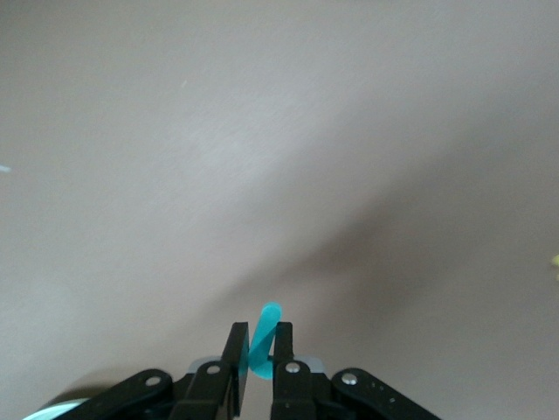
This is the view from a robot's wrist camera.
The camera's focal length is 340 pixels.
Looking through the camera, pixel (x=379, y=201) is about 0.268 m away.
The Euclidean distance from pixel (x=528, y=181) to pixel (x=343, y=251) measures 0.154 m.
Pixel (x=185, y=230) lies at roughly 0.278 m from the camera.
